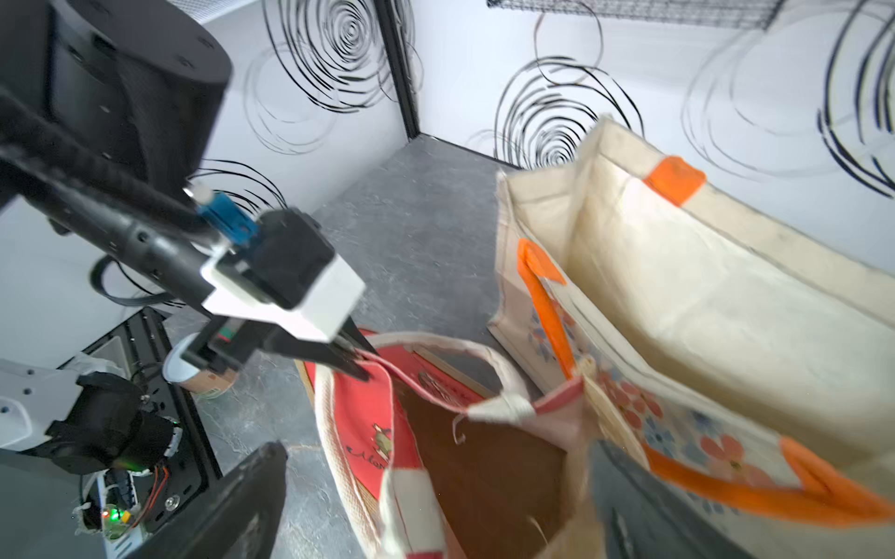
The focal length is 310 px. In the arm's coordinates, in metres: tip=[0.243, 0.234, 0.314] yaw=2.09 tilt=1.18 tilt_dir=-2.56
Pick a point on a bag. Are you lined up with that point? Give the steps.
Bag: at (648, 276)
Spot straight below the gripper: (486, 536)
Offset right in the image ≈ 0.178 m
Offset up in the image ≈ 0.176 m
Image right, in the arm's axes = (cos(yaw), sin(yaw)) = (cos(2.09), sin(2.09)) = (-0.496, 0.868)
Image up, in the arm's axes = (-sin(yaw), cos(yaw)) = (-0.868, -0.496)
Move = offset right · image right + offset up · image up = 0.178 · (-0.496, 0.868) + 0.176 · (-0.868, -0.496) = (-0.241, 0.067) m
Goal = tip + move = (0.243, 0.234) + (-0.241, 0.067) = (0.002, 0.301) m
Length of the move = √((-0.241)² + 0.067²) = 0.250 m
Lined up (within 0.02 m)? 0.250 ≥ 0.02, so no
